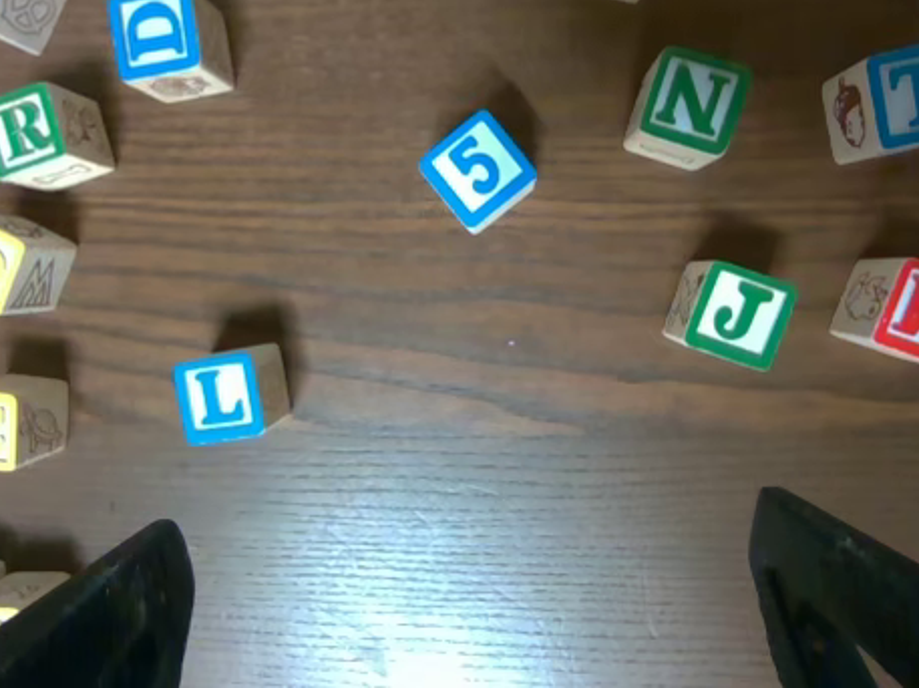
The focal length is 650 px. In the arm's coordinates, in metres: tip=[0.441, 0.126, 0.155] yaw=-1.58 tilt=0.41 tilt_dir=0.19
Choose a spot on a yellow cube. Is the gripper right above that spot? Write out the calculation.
Yellow cube: at (3, 268)
Where the gripper would land: (488, 402)
Error right in the image ≈ -0.177 m
Error up in the image ≈ 0.049 m
Image right, in the arm's axes = (cos(yaw), sin(yaw)) = (cos(-1.58), sin(-1.58)) = (-0.009, -1.000)
Image up, in the arm's axes = (-sin(yaw), cos(yaw)) = (1.000, -0.009)
Move = error right × image right + error up × image up = -0.177 × (-0.009, -1.000) + 0.049 × (1.000, -0.009) = (0.051, 0.177) m
Target = tip + move = (0.441, 0.126) + (0.051, 0.177) = (0.492, 0.303) m
Length of the move = √(0.051² + 0.177²) = 0.184 m
Lined up (within 0.02 m)? 0.184 ≥ 0.02, so no
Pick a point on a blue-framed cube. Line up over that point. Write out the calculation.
Blue-framed cube: at (477, 167)
Where the gripper would land: (488, 402)
Error right in the image ≈ -0.003 m
Error up in the image ≈ 0.084 m
Image right, in the arm's axes = (cos(yaw), sin(yaw)) = (cos(-1.58), sin(-1.58)) = (-0.009, -1.000)
Image up, in the arm's axes = (-sin(yaw), cos(yaw)) = (1.000, -0.009)
Move = error right × image right + error up × image up = -0.003 × (-0.009, -1.000) + 0.084 × (1.000, -0.009) = (0.084, 0.002) m
Target = tip + move = (0.441, 0.126) + (0.084, 0.002) = (0.525, 0.128) m
Length of the move = √(0.084² + 0.002²) = 0.084 m
Lined up already (within 0.02 m)? 0.084 ≥ 0.02, so no
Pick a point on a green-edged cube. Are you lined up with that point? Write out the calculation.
Green-edged cube: at (43, 131)
Where the gripper would land: (488, 402)
Error right in the image ≈ -0.159 m
Error up in the image ≈ 0.099 m
Image right, in the arm's axes = (cos(yaw), sin(yaw)) = (cos(-1.58), sin(-1.58)) = (-0.009, -1.000)
Image up, in the arm's axes = (-sin(yaw), cos(yaw)) = (1.000, -0.009)
Move = error right × image right + error up × image up = -0.159 × (-0.009, -1.000) + 0.099 × (1.000, -0.009) = (0.100, 0.158) m
Target = tip + move = (0.441, 0.126) + (0.100, 0.158) = (0.541, 0.284) m
Length of the move = √(0.100² + 0.158²) = 0.187 m
Lined up (within 0.02 m)? 0.187 ≥ 0.02, so no
